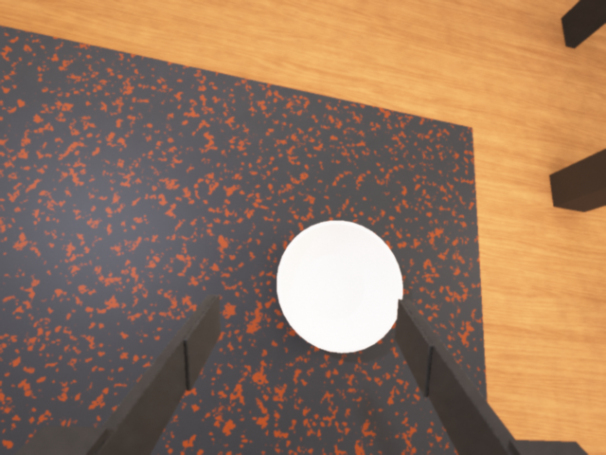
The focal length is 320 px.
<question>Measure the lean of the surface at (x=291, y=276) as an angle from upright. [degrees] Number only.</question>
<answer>43</answer>
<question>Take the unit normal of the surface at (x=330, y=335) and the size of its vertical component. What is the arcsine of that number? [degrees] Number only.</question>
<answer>41</answer>
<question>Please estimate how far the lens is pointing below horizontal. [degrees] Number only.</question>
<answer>71</answer>
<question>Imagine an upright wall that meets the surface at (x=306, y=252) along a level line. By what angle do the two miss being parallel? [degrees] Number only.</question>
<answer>46</answer>
